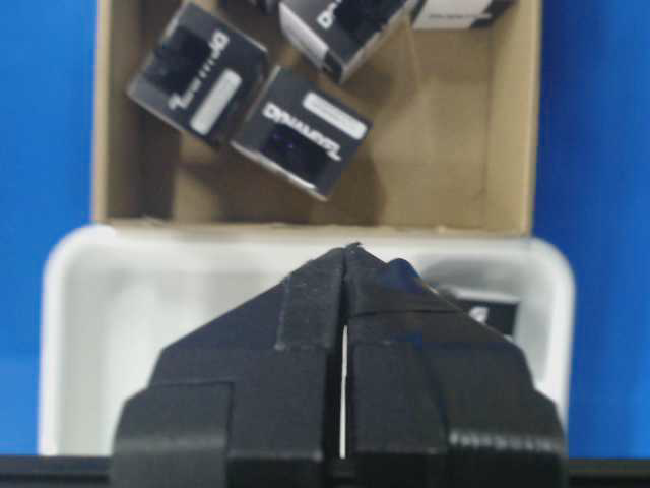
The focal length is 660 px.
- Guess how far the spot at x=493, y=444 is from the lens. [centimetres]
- About 7.8cm
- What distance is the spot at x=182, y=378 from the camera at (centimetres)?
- About 8.1cm
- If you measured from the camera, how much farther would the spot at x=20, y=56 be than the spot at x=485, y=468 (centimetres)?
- About 31.3cm
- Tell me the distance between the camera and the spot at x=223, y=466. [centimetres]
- About 7.8cm
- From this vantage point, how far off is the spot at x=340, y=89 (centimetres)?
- About 40.1cm
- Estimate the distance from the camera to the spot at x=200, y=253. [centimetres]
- About 38.4cm
